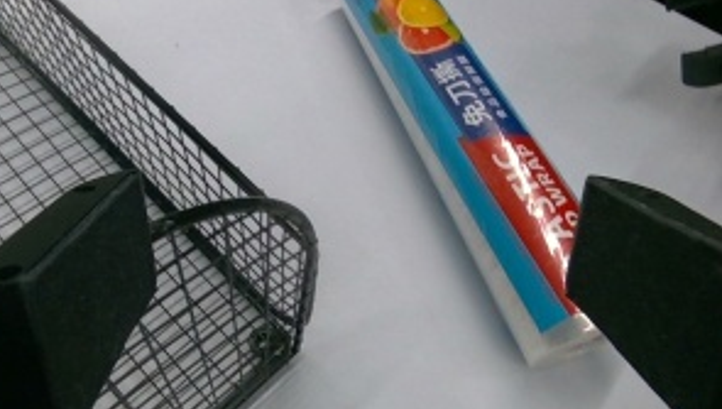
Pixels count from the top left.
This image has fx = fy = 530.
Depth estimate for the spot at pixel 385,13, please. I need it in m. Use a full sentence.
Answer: In camera coordinates, the spot at pixel 385,13 has a depth of 0.34 meters.
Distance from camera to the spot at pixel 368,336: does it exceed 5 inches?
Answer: Yes.
